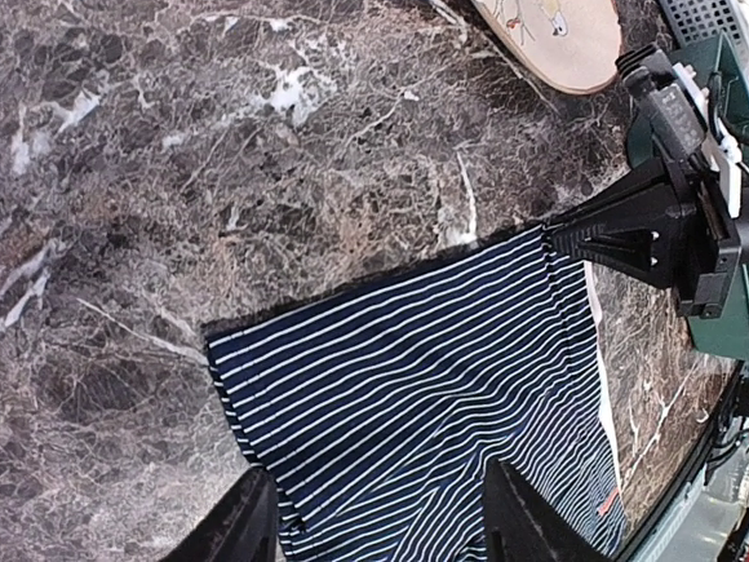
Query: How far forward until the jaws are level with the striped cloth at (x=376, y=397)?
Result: 9.3 cm
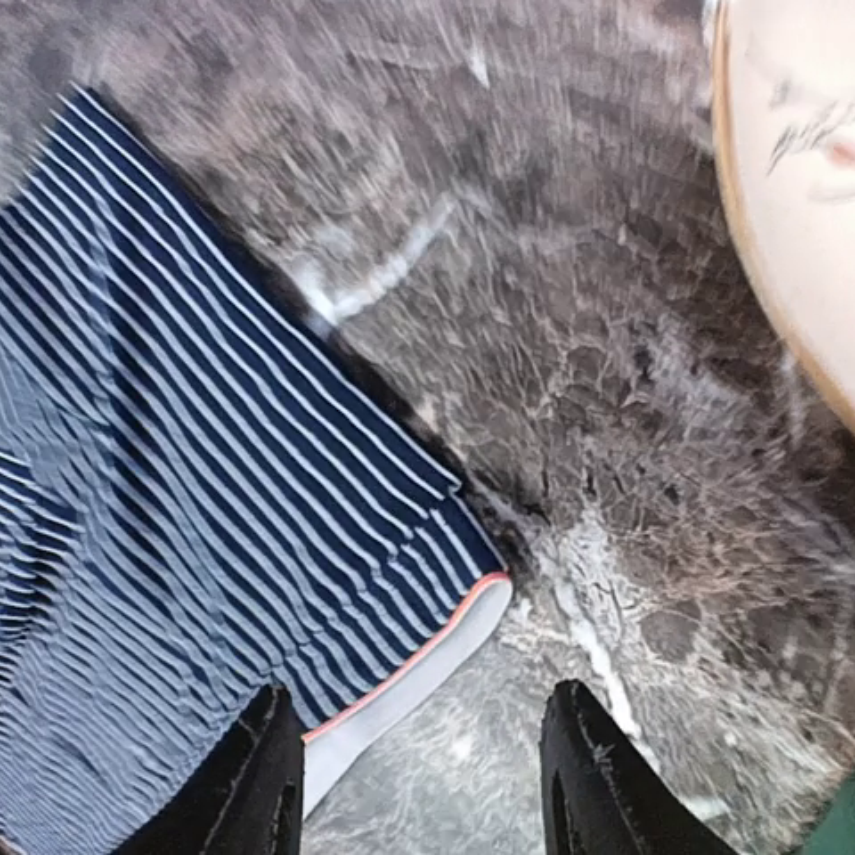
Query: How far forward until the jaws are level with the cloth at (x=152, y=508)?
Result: 9.2 cm
